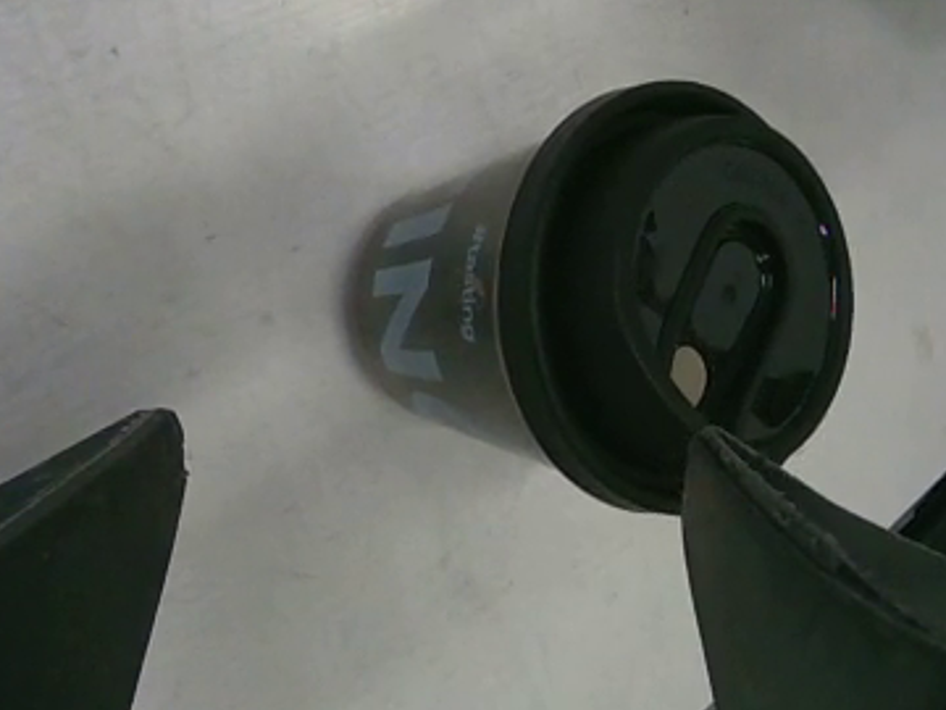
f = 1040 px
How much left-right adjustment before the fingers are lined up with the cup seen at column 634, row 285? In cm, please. right: 3.6
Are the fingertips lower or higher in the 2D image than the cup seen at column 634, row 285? lower
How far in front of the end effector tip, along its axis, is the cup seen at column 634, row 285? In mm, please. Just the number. 44
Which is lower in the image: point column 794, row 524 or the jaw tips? point column 794, row 524
